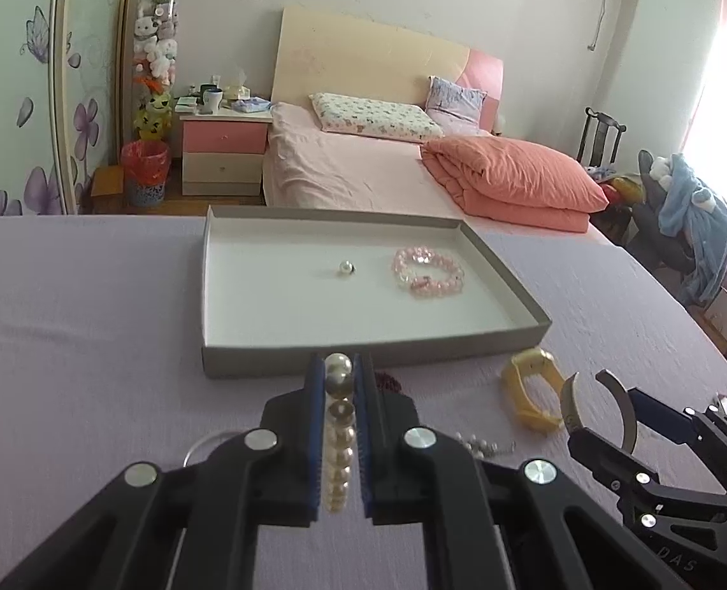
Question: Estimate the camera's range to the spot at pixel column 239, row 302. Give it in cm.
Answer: Around 34.3 cm.

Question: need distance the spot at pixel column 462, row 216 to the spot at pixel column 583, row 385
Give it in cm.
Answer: Around 109.2 cm.

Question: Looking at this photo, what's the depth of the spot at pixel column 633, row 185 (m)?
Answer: Around 1.989 m.

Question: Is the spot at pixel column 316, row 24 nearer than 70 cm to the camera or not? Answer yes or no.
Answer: No.

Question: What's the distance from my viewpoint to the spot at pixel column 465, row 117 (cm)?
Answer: Around 220.1 cm.

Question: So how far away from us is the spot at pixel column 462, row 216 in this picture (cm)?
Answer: Around 137.5 cm.

